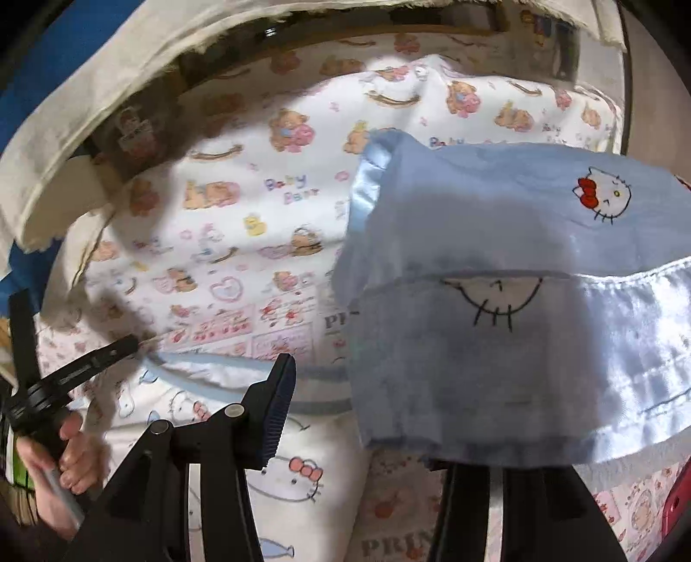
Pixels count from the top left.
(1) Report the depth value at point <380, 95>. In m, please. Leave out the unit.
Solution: 0.137
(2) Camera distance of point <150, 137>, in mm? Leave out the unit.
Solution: 152
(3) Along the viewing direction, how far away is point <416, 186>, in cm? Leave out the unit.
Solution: 6.5
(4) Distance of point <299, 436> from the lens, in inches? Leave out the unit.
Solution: 5.8
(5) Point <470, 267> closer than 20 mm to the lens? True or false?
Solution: False
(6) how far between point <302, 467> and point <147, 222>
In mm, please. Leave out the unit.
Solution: 210
